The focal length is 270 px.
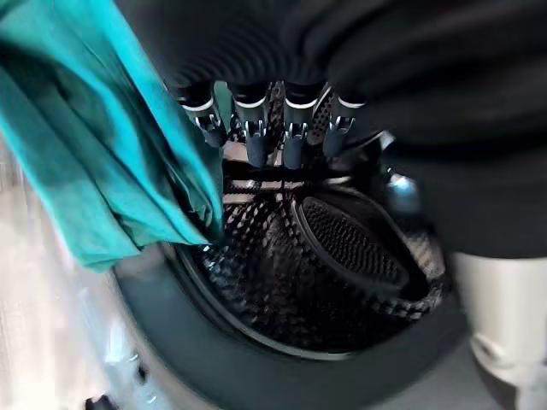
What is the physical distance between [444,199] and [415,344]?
0.243ft

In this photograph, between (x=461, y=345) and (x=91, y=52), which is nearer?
(x=461, y=345)

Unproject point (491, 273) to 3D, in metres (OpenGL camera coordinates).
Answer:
(0.053, -0.013, -0.067)

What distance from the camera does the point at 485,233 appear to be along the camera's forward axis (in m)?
0.063

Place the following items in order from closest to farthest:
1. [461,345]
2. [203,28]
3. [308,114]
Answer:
[203,28], [461,345], [308,114]

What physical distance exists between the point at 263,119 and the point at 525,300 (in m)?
0.123

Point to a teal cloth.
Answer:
(112, 154)

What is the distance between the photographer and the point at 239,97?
0.116 meters

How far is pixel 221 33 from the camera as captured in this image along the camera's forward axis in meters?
0.061

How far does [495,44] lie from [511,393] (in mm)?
92

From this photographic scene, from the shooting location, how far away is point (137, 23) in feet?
0.202

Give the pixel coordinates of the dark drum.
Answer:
(342, 257)

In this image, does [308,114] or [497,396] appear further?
[308,114]

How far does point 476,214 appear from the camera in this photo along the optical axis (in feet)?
0.201

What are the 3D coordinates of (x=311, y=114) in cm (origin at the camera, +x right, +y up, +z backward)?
(1.5, 5.2, -13.1)

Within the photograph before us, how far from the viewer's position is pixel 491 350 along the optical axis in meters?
0.077

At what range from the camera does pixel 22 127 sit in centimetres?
13.3

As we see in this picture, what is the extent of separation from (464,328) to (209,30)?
122 mm

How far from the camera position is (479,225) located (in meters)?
0.062
